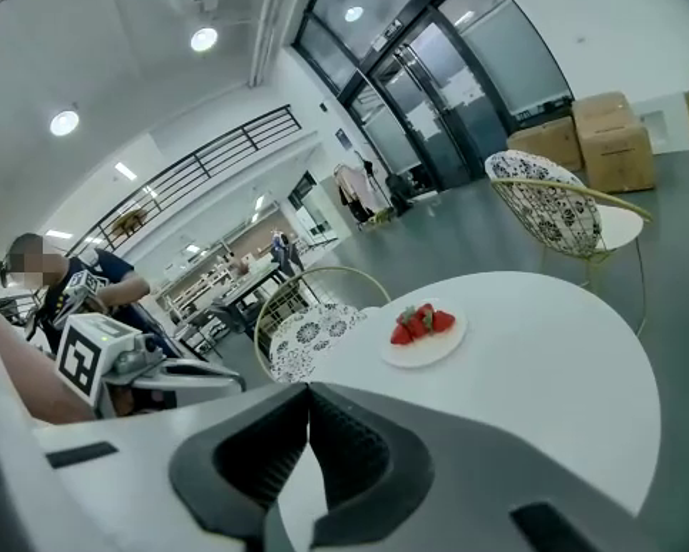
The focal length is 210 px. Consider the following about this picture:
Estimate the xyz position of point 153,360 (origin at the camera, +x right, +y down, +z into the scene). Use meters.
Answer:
(-0.196, 0.088, 0.163)

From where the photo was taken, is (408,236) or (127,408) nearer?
(127,408)

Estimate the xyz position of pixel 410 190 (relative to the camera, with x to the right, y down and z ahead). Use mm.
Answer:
(1322, -1690, 4128)

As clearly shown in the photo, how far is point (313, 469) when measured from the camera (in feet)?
0.628

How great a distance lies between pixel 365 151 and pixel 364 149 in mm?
65

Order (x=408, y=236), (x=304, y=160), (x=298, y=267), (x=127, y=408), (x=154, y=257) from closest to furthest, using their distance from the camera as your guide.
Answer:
(x=127, y=408) → (x=298, y=267) → (x=408, y=236) → (x=154, y=257) → (x=304, y=160)

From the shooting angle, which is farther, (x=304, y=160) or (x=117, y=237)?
(x=304, y=160)

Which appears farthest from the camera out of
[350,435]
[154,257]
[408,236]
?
[154,257]

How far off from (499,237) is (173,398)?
7.359 ft

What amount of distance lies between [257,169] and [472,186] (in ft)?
13.680

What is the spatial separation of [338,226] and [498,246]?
12.264ft

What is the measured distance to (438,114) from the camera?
9.253 feet

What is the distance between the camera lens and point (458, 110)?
2.553m

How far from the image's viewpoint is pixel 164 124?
318.5cm

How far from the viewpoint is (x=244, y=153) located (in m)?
4.087

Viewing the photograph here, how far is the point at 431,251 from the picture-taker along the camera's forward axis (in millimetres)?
2266

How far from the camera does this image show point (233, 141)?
3988 mm

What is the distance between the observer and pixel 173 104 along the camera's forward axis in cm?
296.4

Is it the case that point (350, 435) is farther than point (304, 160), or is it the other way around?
point (304, 160)

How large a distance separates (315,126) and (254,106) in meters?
1.556

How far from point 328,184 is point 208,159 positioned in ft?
8.959

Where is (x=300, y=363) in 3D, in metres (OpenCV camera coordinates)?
(-0.146, 0.297, 0.688)

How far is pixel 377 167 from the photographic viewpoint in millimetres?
4161
